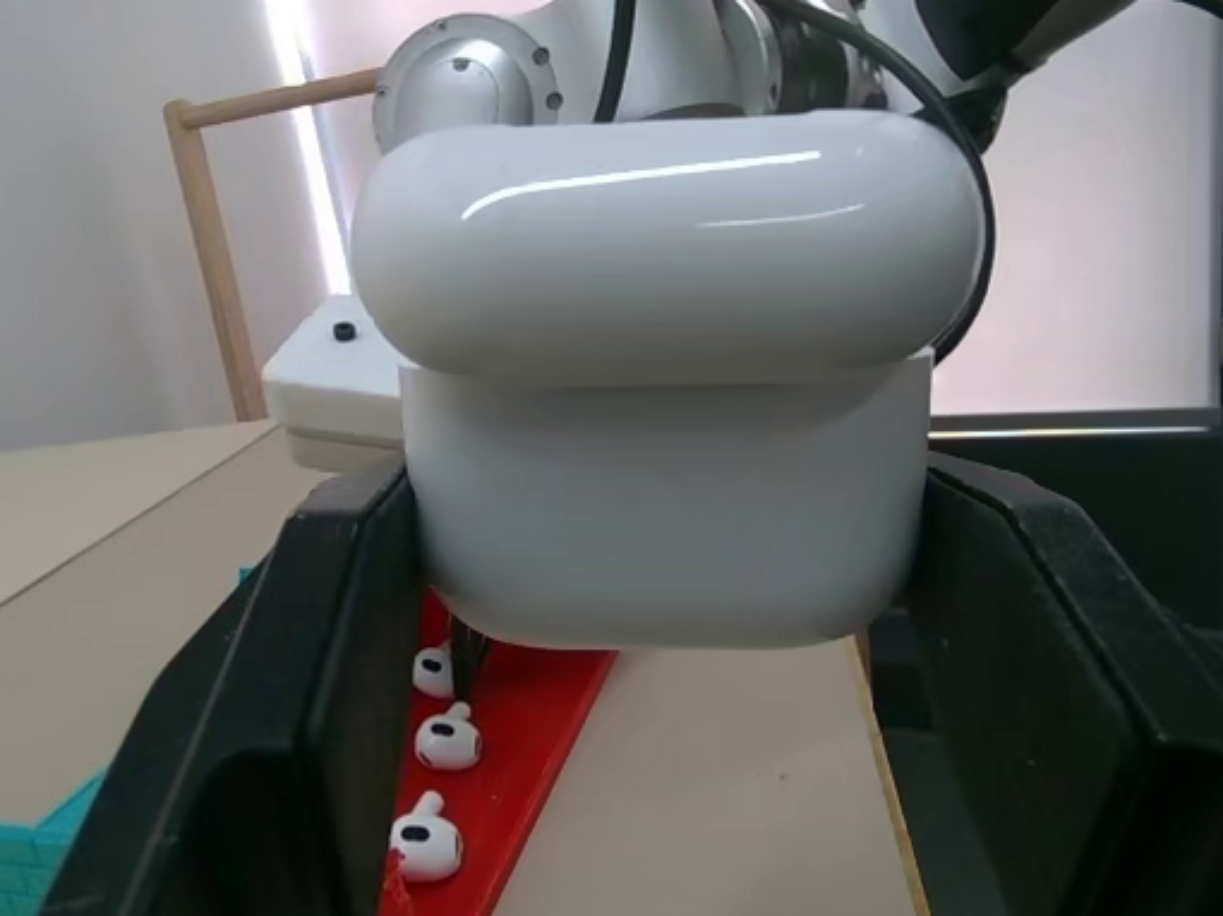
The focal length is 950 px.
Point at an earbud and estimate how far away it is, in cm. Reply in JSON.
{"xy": [430, 850], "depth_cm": 21.3}
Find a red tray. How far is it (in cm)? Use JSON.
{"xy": [531, 701], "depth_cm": 28.8}
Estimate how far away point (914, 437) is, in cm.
8.5
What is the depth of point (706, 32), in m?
0.275
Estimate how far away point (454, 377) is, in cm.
8.3
